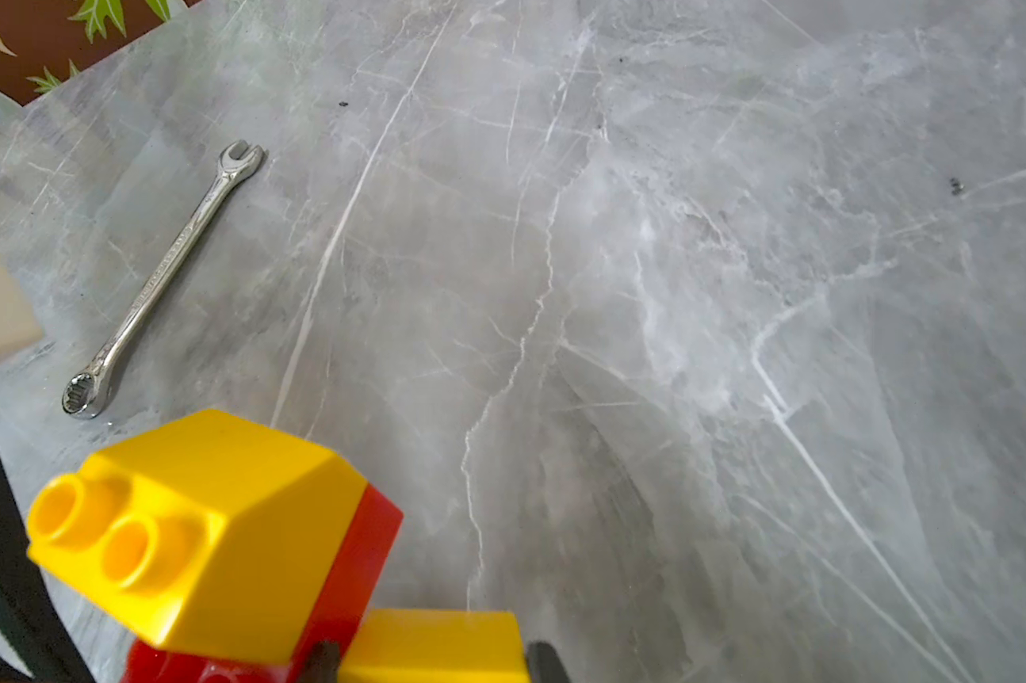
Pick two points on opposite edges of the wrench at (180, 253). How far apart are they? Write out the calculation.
Actual size ≈ 17.6 cm
Opposite edges: (74, 415), (253, 144)
Size in pixels = √((253 - 74)² + (415 - 144)²) = 325 px
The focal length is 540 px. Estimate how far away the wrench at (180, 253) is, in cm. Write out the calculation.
Distance from the camera = focal length × actual size / size in pixels = 540 × 17.6 / 325 = 29.2 cm
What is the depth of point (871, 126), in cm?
21.4
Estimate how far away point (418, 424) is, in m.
0.213
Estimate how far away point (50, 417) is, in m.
0.276
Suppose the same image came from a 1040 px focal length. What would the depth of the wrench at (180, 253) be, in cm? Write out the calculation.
Distance from the camera = focal length × actual size / size in pixels = 1040 × 17.6 / 325 = 56.3 cm
